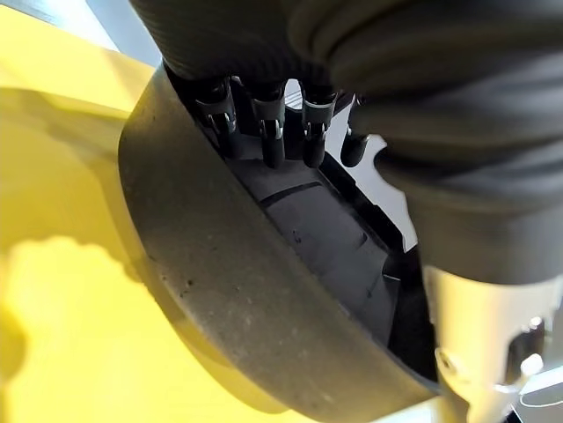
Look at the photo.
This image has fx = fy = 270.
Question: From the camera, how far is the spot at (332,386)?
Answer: It's about 9.0 centimeters away.

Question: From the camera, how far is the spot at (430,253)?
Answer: It's about 6.9 centimeters away.

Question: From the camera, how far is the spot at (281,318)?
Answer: It's about 8.8 centimeters away.

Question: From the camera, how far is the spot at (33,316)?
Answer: It's about 8.2 centimeters away.

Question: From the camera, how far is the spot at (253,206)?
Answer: It's about 8.4 centimeters away.

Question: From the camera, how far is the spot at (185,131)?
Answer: It's about 9.3 centimeters away.

